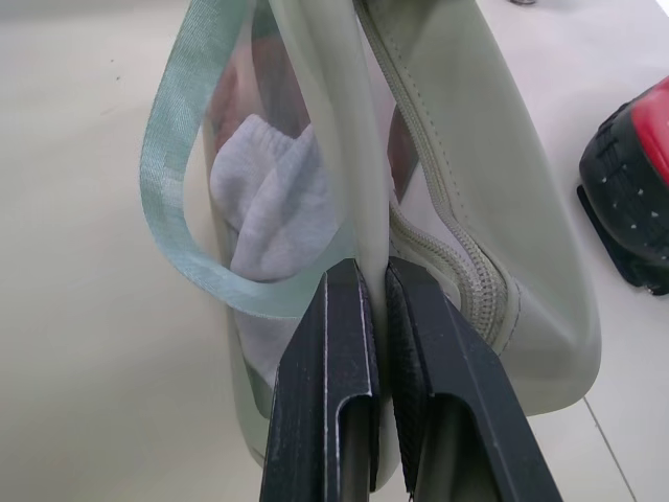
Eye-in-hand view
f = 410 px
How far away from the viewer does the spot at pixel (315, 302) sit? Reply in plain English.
That's 0.073 meters.
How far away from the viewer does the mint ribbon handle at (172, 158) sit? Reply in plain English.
That's 0.174 meters.
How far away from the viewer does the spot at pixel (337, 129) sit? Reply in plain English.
That's 0.096 meters.
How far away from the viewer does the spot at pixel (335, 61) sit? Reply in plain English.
That's 0.093 meters.
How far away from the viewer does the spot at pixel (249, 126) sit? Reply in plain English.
That's 0.202 meters.
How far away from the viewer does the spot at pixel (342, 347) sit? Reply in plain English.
That's 0.064 meters.
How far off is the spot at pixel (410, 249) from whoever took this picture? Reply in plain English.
I'd say 0.098 meters.
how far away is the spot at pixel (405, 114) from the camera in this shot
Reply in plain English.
Roughly 0.119 meters.
